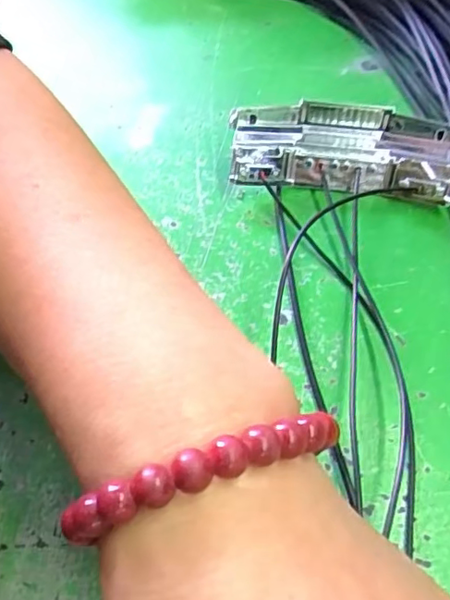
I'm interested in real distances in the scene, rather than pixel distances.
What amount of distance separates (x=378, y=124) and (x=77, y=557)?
0.700 feet

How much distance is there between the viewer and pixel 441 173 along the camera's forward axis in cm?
25.2

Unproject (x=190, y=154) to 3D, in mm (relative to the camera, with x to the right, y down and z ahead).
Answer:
(-17, -71, 281)

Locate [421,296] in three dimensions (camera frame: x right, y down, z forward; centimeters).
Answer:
(7.9, -0.2, 23.6)

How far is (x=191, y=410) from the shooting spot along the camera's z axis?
11.8cm

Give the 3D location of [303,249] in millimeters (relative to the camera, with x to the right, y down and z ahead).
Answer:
(33, -22, 247)

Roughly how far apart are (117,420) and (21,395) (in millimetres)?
114

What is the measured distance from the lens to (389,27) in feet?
1.060

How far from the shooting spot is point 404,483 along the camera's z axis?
0.641 feet

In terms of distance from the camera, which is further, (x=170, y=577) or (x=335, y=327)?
(x=335, y=327)

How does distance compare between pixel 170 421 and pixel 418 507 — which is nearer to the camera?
pixel 170 421

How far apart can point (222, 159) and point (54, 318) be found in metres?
0.164

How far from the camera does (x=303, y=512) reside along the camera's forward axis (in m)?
0.118

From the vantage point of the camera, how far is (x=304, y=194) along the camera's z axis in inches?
10.50

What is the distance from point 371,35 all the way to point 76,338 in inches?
11.13

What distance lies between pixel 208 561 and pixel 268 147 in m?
0.190

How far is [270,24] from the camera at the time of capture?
341 millimetres

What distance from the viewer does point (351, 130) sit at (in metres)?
0.265

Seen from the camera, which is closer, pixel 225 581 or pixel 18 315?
pixel 225 581

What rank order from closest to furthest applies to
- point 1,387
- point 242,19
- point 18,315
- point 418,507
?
point 18,315, point 418,507, point 1,387, point 242,19

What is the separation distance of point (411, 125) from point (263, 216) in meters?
0.078

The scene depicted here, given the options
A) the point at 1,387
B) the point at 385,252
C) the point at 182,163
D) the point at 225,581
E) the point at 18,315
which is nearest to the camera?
the point at 225,581

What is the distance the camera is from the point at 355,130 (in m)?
0.265
